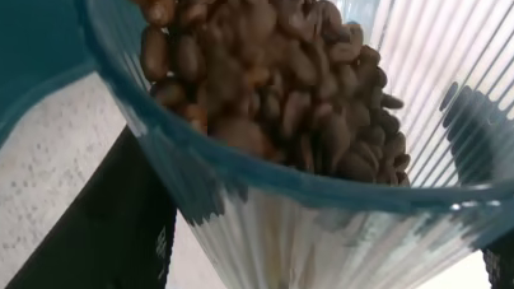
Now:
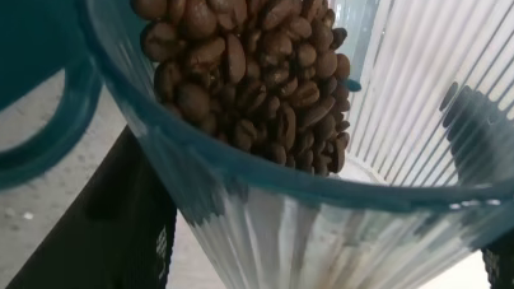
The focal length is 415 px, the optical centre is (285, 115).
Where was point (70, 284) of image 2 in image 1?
on the gripper
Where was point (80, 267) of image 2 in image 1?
on the gripper
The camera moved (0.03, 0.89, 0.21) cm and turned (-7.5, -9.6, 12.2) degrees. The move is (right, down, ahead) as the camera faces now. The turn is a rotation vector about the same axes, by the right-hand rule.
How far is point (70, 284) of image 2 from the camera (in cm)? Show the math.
In image 1: it moves with the camera, so can't triangulate
Depth by eye: about 6.6 cm
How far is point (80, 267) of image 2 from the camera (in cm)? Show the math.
In image 1: it moves with the camera, so can't triangulate
Depth by eye: about 6.8 cm
